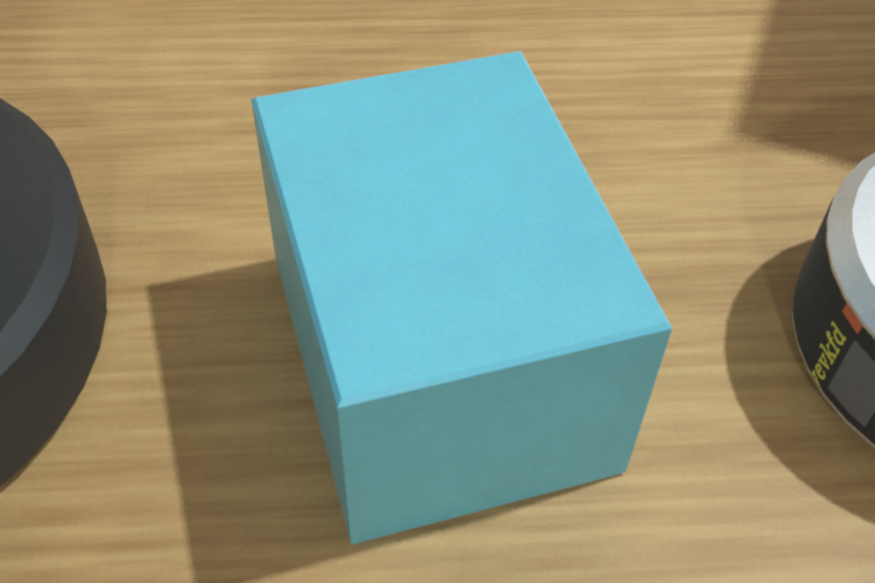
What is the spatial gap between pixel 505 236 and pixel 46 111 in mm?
161

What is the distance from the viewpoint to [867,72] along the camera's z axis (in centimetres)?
30.9

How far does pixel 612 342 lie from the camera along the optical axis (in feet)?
0.592

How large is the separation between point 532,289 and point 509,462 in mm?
38

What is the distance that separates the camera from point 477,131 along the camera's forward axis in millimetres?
212

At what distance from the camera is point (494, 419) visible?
0.619 feet

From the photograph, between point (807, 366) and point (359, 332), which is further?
point (807, 366)

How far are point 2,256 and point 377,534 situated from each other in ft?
0.311

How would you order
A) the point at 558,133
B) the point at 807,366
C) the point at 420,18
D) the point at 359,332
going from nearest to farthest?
the point at 359,332, the point at 558,133, the point at 807,366, the point at 420,18

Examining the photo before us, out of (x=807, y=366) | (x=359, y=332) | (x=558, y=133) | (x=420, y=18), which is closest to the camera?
(x=359, y=332)

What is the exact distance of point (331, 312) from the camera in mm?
182

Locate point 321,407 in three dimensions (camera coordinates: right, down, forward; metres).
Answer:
(-0.023, 0.023, 0.211)

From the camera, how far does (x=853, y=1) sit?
0.331 metres

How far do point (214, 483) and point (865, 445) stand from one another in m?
0.141

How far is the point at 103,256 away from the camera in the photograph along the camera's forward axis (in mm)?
259

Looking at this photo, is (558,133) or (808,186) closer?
(558,133)

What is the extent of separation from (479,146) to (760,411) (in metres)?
0.088

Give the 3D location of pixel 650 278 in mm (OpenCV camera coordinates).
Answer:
(52, -3, 258)

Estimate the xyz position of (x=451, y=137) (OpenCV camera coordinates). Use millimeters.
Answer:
(3, -31, 211)

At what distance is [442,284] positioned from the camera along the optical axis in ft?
0.613

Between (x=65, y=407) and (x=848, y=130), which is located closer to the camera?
(x=65, y=407)

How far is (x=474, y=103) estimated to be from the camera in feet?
0.714

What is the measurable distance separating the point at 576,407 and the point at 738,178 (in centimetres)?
11.5
